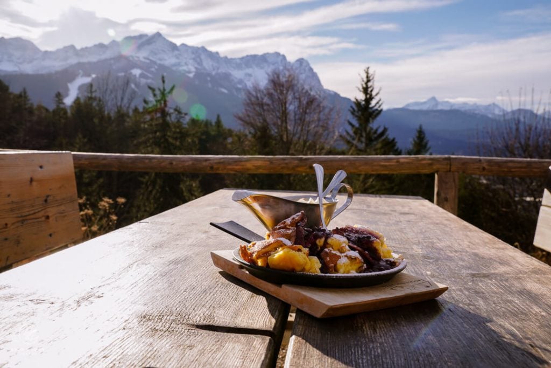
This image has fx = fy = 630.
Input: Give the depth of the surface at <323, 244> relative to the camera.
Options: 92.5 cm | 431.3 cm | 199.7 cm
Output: 92.5 cm
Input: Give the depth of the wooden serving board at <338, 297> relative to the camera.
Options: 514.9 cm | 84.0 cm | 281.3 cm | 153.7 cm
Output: 84.0 cm
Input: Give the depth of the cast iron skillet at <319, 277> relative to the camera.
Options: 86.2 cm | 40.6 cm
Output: 86.2 cm
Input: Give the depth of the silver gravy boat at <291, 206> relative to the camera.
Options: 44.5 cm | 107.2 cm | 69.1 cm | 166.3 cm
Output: 107.2 cm
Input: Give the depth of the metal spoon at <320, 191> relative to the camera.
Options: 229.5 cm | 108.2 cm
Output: 108.2 cm
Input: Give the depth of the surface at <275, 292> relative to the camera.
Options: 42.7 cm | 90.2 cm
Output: 90.2 cm
